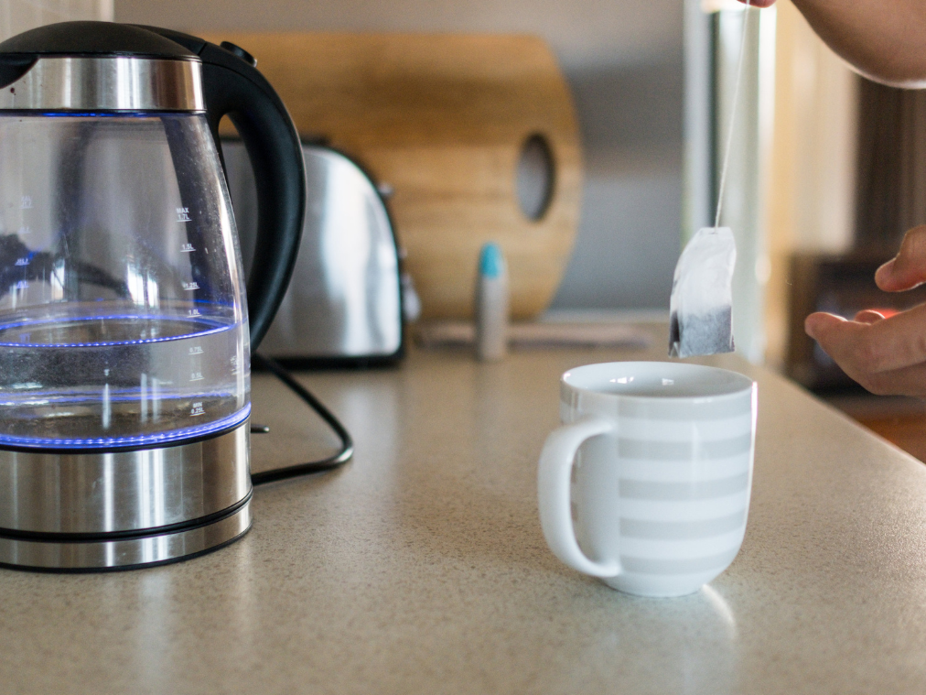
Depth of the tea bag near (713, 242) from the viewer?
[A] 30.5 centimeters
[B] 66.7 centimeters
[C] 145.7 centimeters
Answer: B
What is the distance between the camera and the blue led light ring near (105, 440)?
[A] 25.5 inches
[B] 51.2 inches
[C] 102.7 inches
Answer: A
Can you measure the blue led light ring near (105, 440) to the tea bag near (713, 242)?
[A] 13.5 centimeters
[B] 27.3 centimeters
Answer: B
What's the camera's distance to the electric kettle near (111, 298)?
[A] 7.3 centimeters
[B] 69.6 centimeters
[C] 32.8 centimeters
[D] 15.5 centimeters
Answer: B
